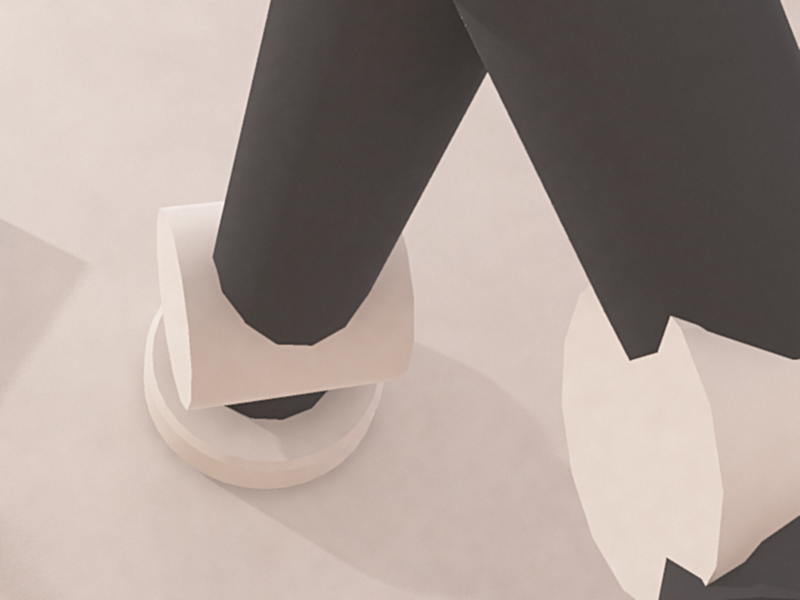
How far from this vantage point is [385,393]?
0.82m

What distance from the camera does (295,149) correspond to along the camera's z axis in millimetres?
493

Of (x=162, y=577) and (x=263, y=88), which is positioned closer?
(x=263, y=88)

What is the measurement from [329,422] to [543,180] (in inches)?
15.79

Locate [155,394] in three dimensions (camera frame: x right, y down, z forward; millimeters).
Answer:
(-137, 53, 752)

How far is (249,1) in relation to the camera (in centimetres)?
94.7

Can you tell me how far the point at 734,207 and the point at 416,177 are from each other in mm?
180

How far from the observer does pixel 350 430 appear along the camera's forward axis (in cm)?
76.1

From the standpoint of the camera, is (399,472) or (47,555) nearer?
(47,555)

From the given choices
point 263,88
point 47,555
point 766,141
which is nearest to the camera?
point 766,141

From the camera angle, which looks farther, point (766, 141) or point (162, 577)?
point (162, 577)

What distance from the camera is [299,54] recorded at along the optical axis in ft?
1.46

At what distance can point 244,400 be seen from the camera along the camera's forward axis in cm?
69.9

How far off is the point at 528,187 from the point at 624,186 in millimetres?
556

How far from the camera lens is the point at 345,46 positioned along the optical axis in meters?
0.42

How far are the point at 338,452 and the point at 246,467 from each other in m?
0.05

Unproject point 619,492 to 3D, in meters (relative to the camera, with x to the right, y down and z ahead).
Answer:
(0.069, 0.061, 0.424)

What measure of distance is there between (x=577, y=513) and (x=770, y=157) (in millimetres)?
475

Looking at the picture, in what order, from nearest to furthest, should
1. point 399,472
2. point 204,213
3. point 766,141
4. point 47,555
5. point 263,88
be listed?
1. point 766,141
2. point 263,88
3. point 204,213
4. point 47,555
5. point 399,472

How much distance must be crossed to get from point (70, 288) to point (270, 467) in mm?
175

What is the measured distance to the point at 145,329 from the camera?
0.81m

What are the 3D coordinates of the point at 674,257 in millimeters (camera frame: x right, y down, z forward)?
(74, -12, 364)

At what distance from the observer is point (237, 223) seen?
0.58m
